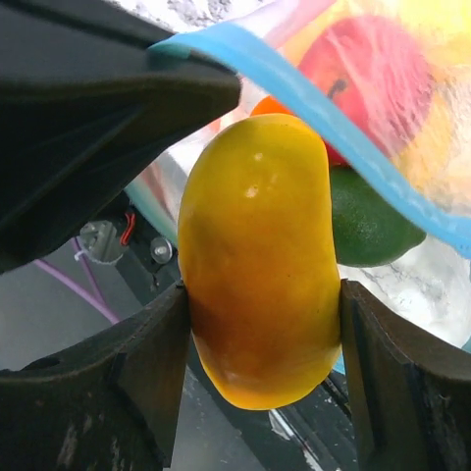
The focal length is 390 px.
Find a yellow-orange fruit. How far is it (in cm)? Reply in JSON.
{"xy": [257, 246], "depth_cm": 11.3}
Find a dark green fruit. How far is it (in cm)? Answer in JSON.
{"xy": [369, 221], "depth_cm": 21.6}
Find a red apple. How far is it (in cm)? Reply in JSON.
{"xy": [374, 74], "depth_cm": 19.0}
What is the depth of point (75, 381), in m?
0.059
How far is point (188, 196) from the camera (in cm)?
11.9
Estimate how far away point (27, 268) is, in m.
0.545
